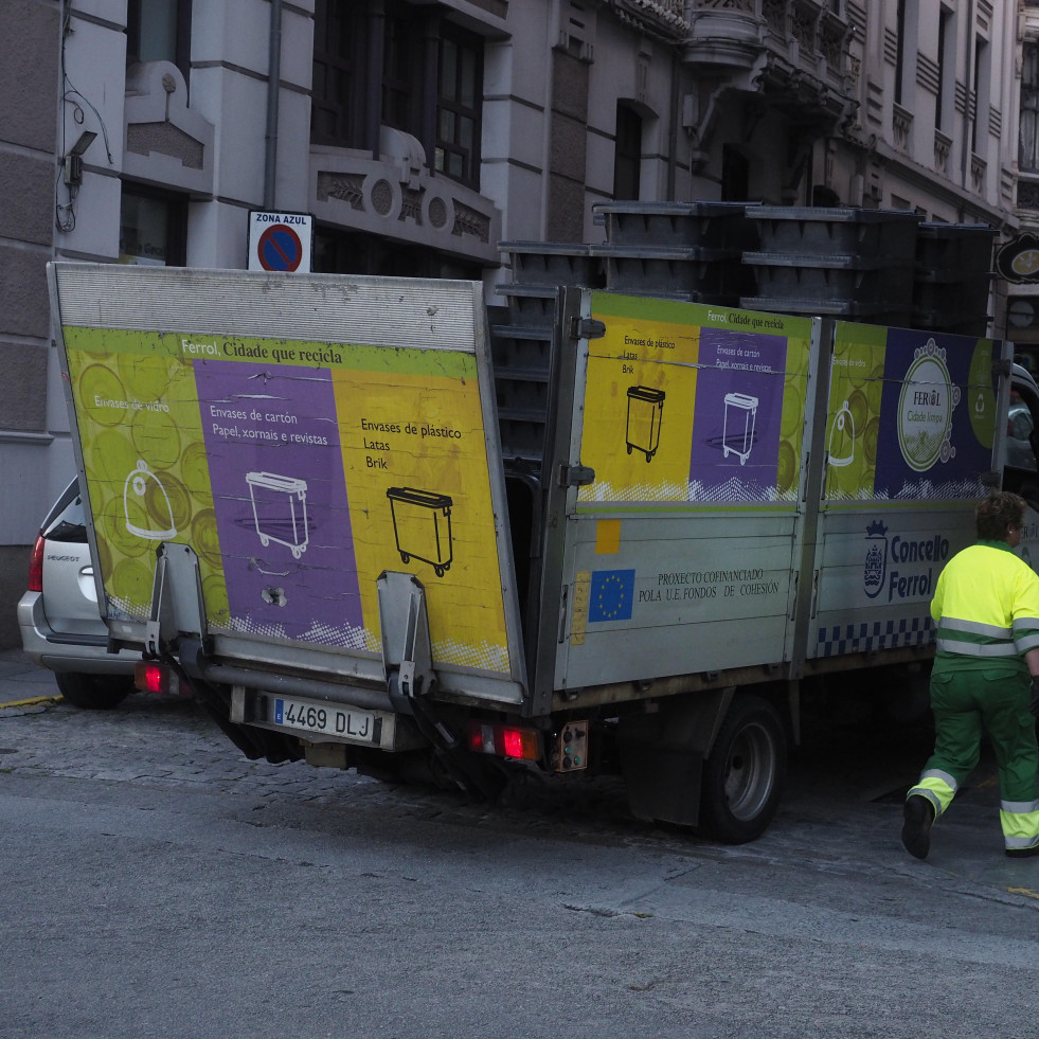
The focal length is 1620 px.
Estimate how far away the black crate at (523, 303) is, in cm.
892.2
